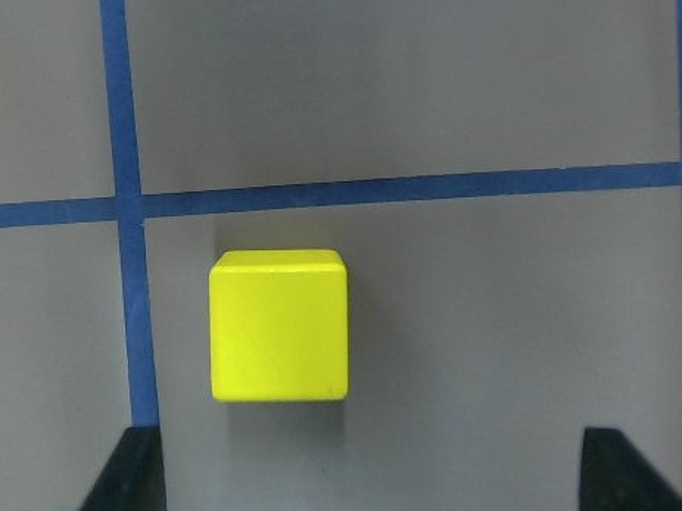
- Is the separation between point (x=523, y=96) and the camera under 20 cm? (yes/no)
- no
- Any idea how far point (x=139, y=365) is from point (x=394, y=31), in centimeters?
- 17.5 cm
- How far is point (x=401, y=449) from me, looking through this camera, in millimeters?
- 305 mm
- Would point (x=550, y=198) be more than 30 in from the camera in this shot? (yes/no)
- no
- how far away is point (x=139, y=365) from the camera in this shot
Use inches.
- 11.5 in
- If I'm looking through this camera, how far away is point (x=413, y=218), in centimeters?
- 28.9 cm
